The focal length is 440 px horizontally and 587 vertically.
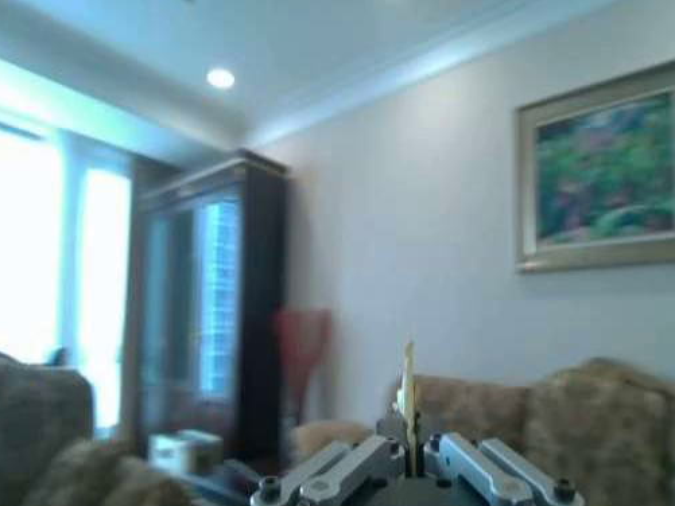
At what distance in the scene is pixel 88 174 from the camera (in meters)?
4.315

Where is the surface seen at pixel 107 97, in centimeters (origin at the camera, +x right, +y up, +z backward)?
(-162.7, 82.4, -331.0)

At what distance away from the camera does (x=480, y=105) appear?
242.2 centimetres

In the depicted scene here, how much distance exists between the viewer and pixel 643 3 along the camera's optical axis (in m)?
1.920

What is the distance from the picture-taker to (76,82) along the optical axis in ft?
10.421

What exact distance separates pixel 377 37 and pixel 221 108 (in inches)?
62.25

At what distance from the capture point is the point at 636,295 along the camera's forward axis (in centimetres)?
179.3

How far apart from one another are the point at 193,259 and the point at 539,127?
2710 mm

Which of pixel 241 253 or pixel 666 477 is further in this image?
pixel 241 253

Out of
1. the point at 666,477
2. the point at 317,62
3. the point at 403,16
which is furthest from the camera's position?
the point at 317,62

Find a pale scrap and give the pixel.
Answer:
(410, 382)

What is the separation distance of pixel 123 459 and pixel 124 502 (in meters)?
0.143

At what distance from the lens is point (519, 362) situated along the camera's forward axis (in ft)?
6.899

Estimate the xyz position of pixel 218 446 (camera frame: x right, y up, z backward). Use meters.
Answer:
(-0.752, -0.925, -2.818)

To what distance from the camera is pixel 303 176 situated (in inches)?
134.70

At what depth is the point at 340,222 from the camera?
308.4 centimetres

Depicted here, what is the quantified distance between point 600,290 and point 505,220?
0.535 m

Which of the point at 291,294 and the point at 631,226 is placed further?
the point at 291,294
